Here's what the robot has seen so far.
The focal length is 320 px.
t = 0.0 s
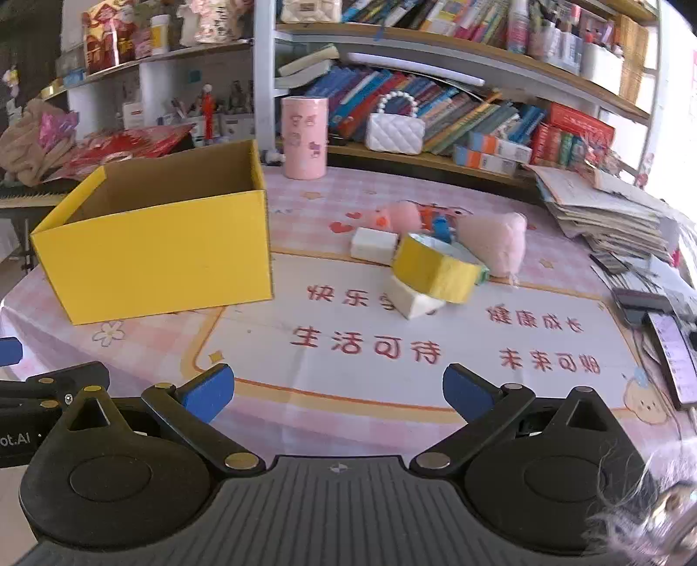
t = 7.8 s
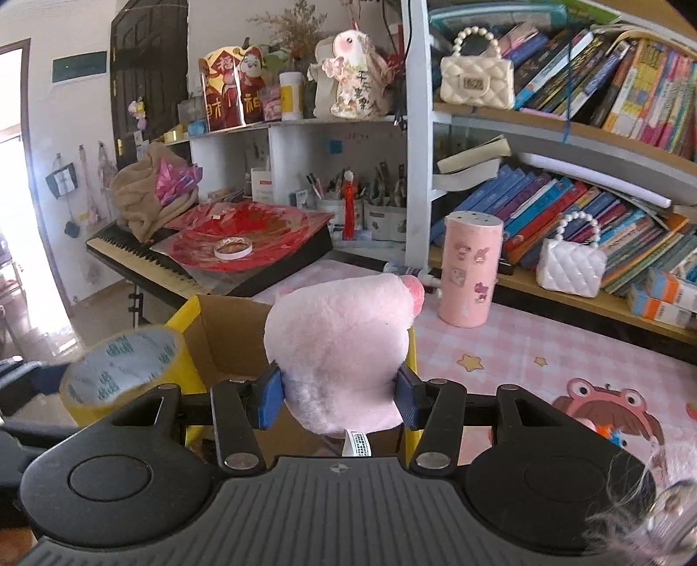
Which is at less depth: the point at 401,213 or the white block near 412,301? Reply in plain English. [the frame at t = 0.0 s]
Between the point at 401,213 and the white block near 412,301, the lens is nearest to the white block near 412,301.
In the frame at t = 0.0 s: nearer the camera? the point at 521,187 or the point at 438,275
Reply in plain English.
From the camera's viewpoint, the closer of the point at 521,187 and the point at 438,275 is the point at 438,275.
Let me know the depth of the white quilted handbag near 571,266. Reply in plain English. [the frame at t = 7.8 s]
Looking through the camera, the white quilted handbag near 571,266 is about 440 mm away.
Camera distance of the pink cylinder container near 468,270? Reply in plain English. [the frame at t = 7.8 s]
The distance from the camera to the pink cylinder container near 468,270 is 428 mm.
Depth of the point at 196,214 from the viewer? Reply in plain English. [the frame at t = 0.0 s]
From the lens, the point at 196,214 is about 247 mm away.
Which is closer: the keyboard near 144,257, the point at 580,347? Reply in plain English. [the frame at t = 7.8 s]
Comparing the keyboard near 144,257 with the point at 580,347, the nearer to the camera is the point at 580,347.
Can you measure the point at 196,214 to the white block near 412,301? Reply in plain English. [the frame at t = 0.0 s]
The white block near 412,301 lies at a distance from the point at 196,214 of about 209 mm.
